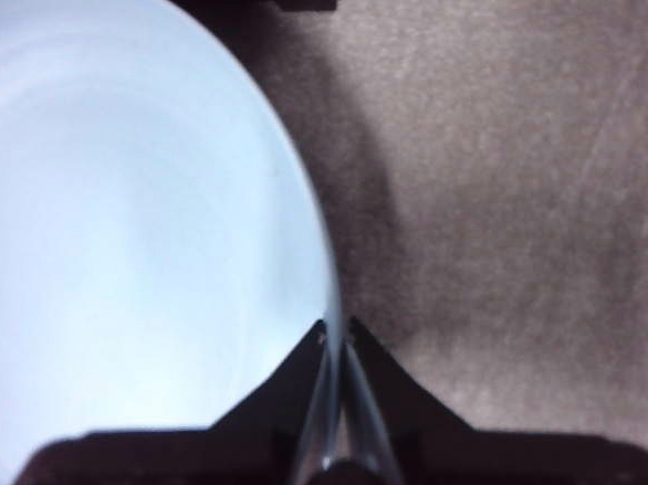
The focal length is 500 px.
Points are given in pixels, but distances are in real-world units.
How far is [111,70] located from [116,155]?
0.026 metres

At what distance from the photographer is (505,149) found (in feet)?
0.420

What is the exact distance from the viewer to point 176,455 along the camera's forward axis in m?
0.055

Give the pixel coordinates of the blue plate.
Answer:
[121, 218]

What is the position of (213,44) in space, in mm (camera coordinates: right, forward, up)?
(-30, 138, 54)

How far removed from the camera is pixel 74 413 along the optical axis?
17.4cm

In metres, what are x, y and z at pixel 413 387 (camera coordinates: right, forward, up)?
(0.017, 0.094, -0.027)

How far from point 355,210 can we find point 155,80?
0.073m

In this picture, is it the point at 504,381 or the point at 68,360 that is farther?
the point at 68,360

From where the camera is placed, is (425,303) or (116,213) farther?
(116,213)

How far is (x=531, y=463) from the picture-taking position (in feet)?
0.178

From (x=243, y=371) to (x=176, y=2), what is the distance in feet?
0.375

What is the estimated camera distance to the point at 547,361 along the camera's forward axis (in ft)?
0.421

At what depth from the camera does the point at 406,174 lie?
137mm

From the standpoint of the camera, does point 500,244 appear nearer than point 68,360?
Yes

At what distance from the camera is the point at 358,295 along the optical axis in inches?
5.64

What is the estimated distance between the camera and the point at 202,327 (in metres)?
0.158

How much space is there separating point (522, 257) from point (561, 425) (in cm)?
4.4
